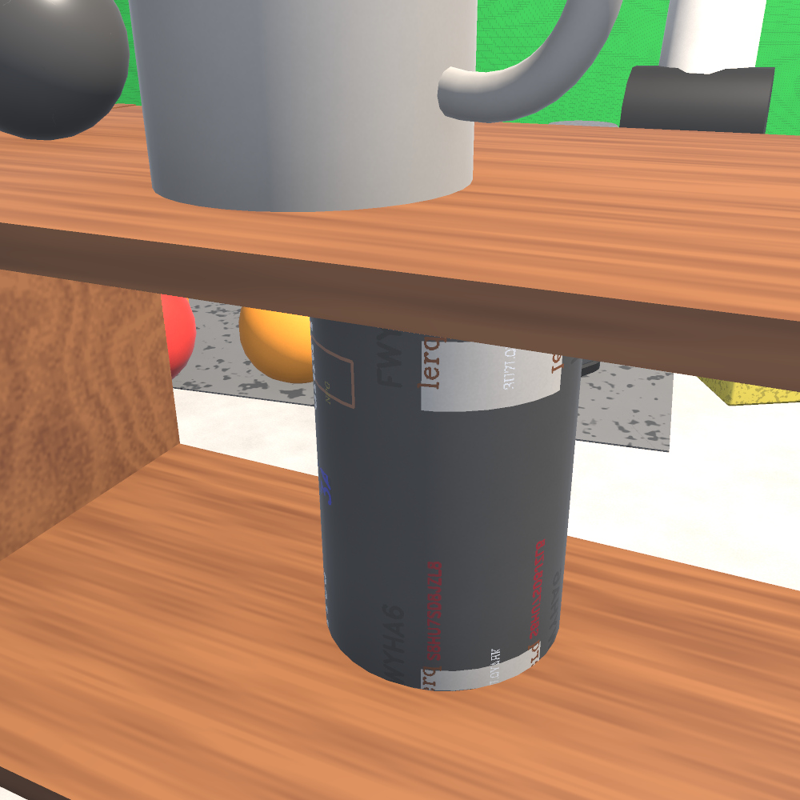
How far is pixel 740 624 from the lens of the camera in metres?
0.311

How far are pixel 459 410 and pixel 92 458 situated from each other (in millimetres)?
223

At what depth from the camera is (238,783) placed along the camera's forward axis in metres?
0.248

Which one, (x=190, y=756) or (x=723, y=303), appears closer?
(x=723, y=303)

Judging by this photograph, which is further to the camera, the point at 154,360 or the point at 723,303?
the point at 154,360

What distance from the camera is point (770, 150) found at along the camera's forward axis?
0.793 ft

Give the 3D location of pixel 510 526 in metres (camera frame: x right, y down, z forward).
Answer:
(0.033, 0.038, 0.252)

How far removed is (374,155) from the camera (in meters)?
0.171

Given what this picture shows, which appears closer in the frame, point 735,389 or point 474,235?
point 474,235

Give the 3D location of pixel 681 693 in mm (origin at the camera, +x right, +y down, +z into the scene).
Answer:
(92, 96, 280)

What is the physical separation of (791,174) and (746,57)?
1.895 ft

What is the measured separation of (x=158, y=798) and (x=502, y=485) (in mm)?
133

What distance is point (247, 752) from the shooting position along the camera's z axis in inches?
10.19

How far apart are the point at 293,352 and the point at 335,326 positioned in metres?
0.266

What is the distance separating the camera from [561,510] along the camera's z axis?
0.268 meters

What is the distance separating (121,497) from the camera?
1.299 ft

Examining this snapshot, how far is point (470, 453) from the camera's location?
238 mm
